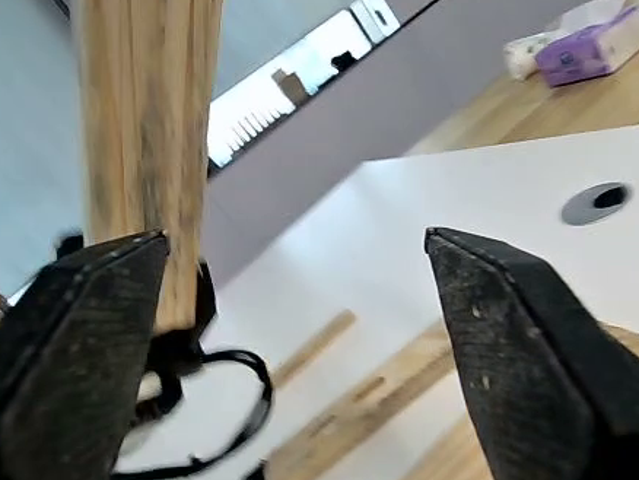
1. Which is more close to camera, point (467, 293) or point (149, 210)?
point (467, 293)
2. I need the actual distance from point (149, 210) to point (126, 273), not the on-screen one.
6.9 centimeters
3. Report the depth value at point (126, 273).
7.6 centimeters
